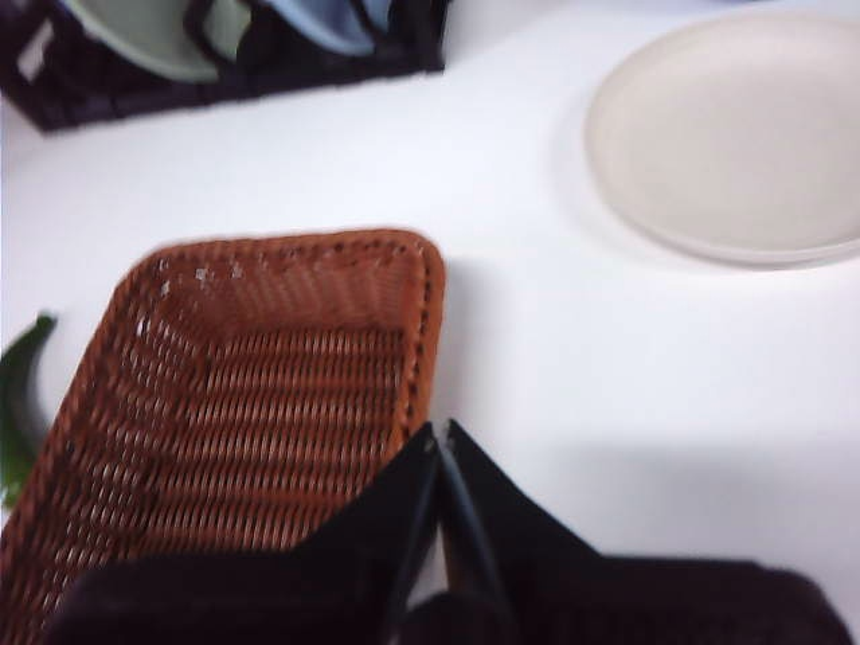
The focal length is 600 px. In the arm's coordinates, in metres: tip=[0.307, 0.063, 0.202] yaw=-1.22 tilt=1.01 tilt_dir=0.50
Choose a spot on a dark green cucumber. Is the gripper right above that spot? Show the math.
Dark green cucumber: at (19, 429)
Spot straight below the gripper: (522, 603)
Offset right in the picture ≈ -0.308 m
Offset up in the picture ≈ 0.109 m
Picture right, in the arm's axes = (cos(yaw), sin(yaw)) = (cos(-1.22), sin(-1.22)) = (0.344, -0.939)
Picture up, in the arm's axes = (-sin(yaw), cos(yaw)) = (0.939, 0.344)
Move = offset right × picture right + offset up × picture up = -0.308 × (0.344, -0.939) + 0.109 × (0.939, 0.344) = (-0.004, 0.327) m
Goal = tip + move = (0.307, 0.063) + (-0.004, 0.327) = (0.303, 0.390) m
Length of the move = √((-0.004)² + 0.327²) = 0.327 m
Lined up (within 0.02 m)? 0.327 ≥ 0.02, so no
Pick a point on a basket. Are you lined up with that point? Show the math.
Basket: at (255, 372)
Spot straight below the gripper: (522, 603)
Offset right in the picture ≈ -0.151 m
Offset up in the picture ≈ 0.131 m
Picture right, in the arm's axes = (cos(yaw), sin(yaw)) = (cos(-1.22), sin(-1.22)) = (0.344, -0.939)
Picture up, in the arm's axes = (-sin(yaw), cos(yaw)) = (0.939, 0.344)
Move = offset right × picture right + offset up × picture up = -0.151 × (0.344, -0.939) + 0.131 × (0.939, 0.344) = (0.071, 0.187) m
Goal = tip + move = (0.307, 0.063) + (0.071, 0.187) = (0.378, 0.250) m
Length of the move = √(0.071² + 0.187²) = 0.200 m
Lined up (within 0.02 m)? 0.200 ≥ 0.02, so no
